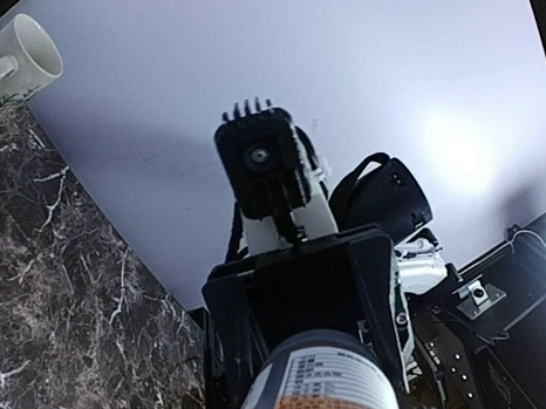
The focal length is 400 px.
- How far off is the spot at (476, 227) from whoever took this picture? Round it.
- 34 inches
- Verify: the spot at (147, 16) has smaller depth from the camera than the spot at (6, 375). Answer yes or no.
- no
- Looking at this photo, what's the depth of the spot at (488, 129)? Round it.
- 30 inches
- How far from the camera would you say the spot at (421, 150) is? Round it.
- 30 inches
